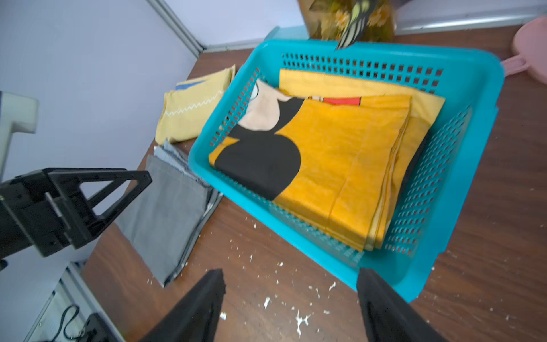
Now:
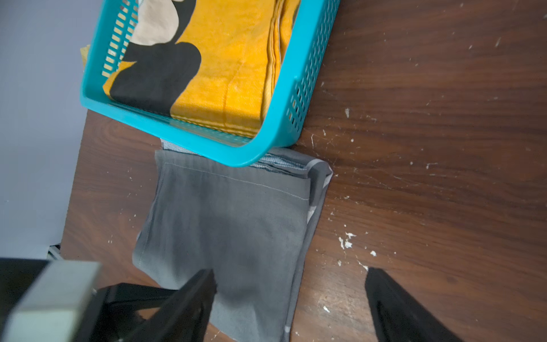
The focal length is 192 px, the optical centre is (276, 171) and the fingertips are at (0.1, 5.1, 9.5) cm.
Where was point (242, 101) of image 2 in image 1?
[350, 218]
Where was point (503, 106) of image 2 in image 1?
out of view
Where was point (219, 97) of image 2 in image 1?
[327, 206]
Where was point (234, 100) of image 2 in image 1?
[341, 214]
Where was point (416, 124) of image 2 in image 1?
[495, 275]
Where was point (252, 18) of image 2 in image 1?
[356, 145]
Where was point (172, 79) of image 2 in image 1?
[276, 169]
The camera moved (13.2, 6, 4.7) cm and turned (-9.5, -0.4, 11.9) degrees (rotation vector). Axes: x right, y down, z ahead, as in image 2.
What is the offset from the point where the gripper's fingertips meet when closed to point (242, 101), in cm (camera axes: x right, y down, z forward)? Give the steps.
Match in image 1: (350, 218)
Lens distortion: small
Without the rotation = (350, 218) rotated by (9.5, 0.4, -11.9) degrees = (355, 170)
Disparity in x = 355 - 242 = 113 px
Pixels from centre = 355 - 276 = 79 px
Depth = (focal length * move right - pixels from centre * move ahead) / disparity = (192 * 13.2 - 79 * 4.7) / 113 = (2534.4 - 371.3) / 113 = 2163.1 / 113 = 19.1 cm
Right of the camera ≈ -3.4 cm
Down from the camera ≈ -6.5 cm
Offset = (right, down, depth) - fingertips = (-3.4, -6.5, 19.1) - (0.1, 5.1, 9.5) = (-3.5, -11.6, 9.6) cm
Is that point where the fingertips would close? no
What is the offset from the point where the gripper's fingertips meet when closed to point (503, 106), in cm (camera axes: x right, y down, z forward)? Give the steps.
Match in image 1: out of view, so can't triangulate
Depth by eye ≈ 15.3 cm
Right of the camera ≈ 18.2 cm
Down from the camera ≈ -4.9 cm
Offset = (right, down, depth) - fingertips = (18.2, -4.9, 15.3) - (0.1, 5.1, 9.5) = (18.1, -10.0, 5.8) cm
Is that point where the fingertips would close? no
